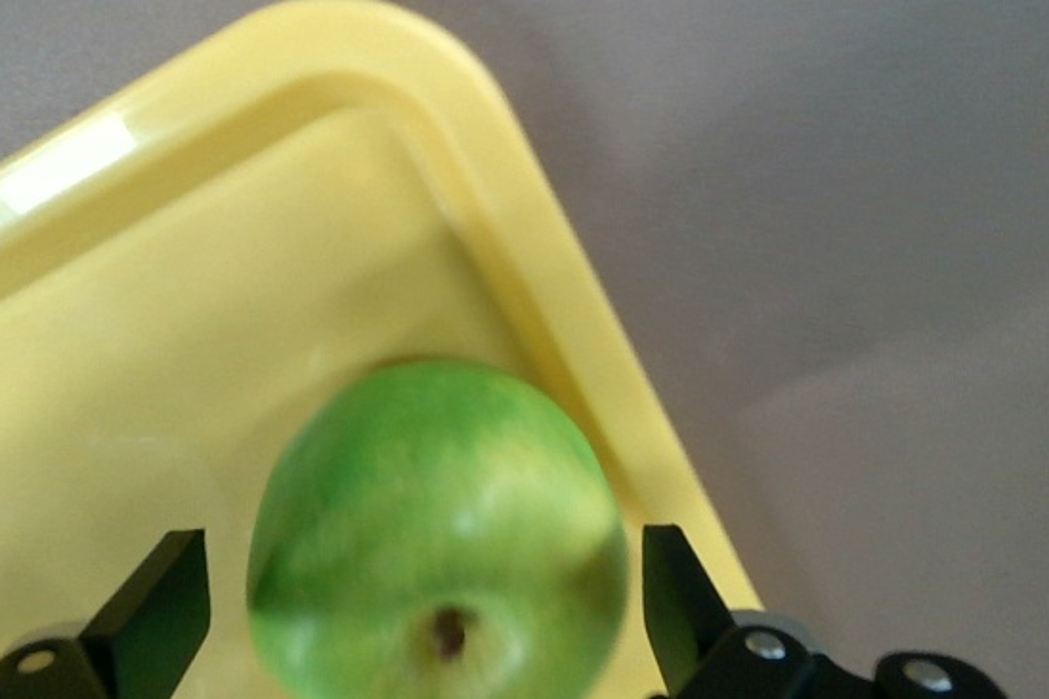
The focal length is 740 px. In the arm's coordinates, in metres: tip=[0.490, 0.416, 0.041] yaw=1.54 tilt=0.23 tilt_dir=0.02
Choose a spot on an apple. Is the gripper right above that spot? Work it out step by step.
Apple: at (438, 554)
Going straight down, the gripper lands at: (425, 541)
Offset right in the image: about 0.003 m
Offset up in the image: about 0.019 m
Image right, in the arm's axes = (cos(yaw), sin(yaw)) = (cos(1.54), sin(1.54)) = (0.031, 1.000)
Image up, in the arm's axes = (-sin(yaw), cos(yaw)) = (-1.000, 0.031)
Move = offset right * image right + offset up * image up = 0.003 * (0.031, 1.000) + 0.019 * (-1.000, 0.031) = (-0.019, 0.004) m
Goal = tip + move = (0.490, 0.416) + (-0.019, 0.004) = (0.471, 0.420) m
Distance to move = sqrt((-0.019)^2 + 0.004^2) = 0.019 m
Lined up (within 0.02 m)? 0.019 < 0.02, so yes
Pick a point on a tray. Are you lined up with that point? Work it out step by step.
Tray: at (102, 335)
Going straight down, the gripper lands at: (425, 541)
Offset right in the image: about -0.082 m
Offset up in the image: about 0.035 m
Image right, in the arm's axes = (cos(yaw), sin(yaw)) = (cos(1.54), sin(1.54)) = (0.031, 1.000)
Image up, in the arm's axes = (-sin(yaw), cos(yaw)) = (-1.000, 0.031)
Move = offset right * image right + offset up * image up = -0.082 * (0.031, 1.000) + 0.035 * (-1.000, 0.031) = (-0.038, -0.081) m
Goal = tip + move = (0.490, 0.416) + (-0.038, -0.081) = (0.452, 0.335) m
Distance to move = sqrt((-0.038)^2 + (-0.081)^2) = 0.089 m
Lined up (within 0.02 m)? 0.089 >= 0.02, so no
